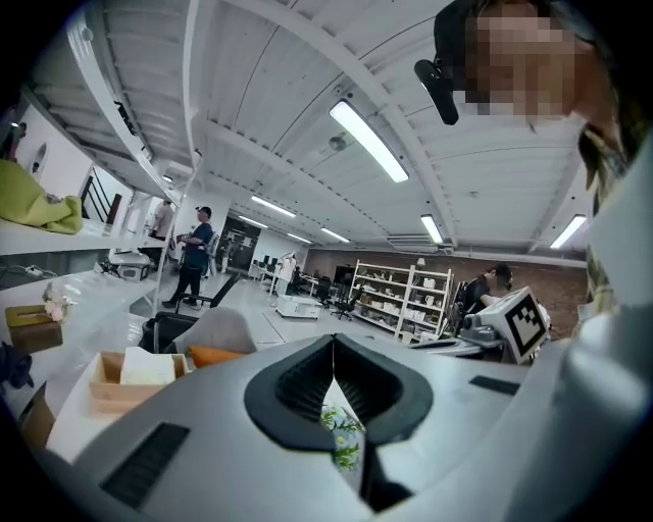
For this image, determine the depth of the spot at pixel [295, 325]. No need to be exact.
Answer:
3.03 meters, roughly.
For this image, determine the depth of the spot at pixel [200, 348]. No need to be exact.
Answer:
0.65 meters, roughly.
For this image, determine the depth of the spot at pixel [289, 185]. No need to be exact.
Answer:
3.27 meters, roughly.
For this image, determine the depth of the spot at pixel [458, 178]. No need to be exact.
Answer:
1.69 meters, roughly.
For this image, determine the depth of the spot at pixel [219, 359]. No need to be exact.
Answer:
0.66 meters, roughly.
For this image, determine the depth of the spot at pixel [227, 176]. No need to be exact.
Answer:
3.34 meters, roughly.
